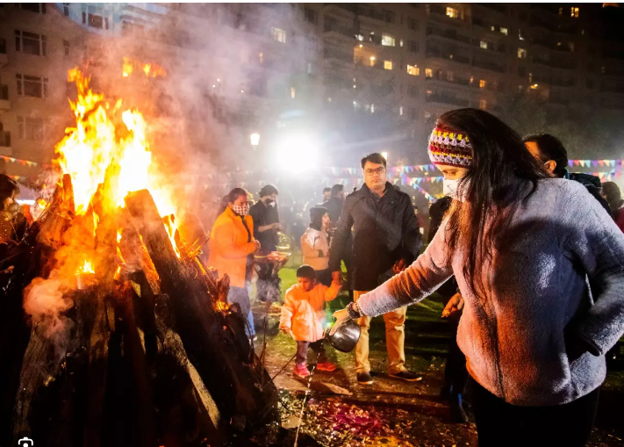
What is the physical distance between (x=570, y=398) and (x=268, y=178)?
31545 mm

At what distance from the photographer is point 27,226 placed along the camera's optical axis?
14.4 feet

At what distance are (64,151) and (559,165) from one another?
5.77m

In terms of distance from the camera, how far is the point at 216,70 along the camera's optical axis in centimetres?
3722

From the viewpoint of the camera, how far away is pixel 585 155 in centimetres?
4381

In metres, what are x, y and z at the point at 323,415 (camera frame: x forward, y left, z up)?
(4.52, -0.13, -2.21)

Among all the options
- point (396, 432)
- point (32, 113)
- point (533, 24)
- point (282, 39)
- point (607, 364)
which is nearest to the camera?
point (396, 432)

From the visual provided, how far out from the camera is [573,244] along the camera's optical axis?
1880 mm

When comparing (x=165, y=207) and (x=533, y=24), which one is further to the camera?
(x=533, y=24)

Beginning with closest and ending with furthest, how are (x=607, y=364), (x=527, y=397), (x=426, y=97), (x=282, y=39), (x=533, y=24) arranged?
1. (x=527, y=397)
2. (x=607, y=364)
3. (x=282, y=39)
4. (x=426, y=97)
5. (x=533, y=24)

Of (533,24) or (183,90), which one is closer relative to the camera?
(183,90)

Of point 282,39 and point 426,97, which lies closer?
point 282,39

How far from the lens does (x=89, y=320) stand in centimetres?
328

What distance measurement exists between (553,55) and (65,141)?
8419 cm

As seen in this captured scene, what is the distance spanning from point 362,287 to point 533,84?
252 ft

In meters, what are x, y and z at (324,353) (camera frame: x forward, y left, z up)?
(6.32, -0.20, -2.09)

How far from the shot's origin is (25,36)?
1249 inches

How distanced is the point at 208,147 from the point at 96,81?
1144 cm

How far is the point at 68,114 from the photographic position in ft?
108

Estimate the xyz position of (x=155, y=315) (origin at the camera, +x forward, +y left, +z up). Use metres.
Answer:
(3.39, 1.35, -0.80)

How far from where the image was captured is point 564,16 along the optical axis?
232 ft

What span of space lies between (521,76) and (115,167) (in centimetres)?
7586

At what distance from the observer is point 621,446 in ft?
13.0
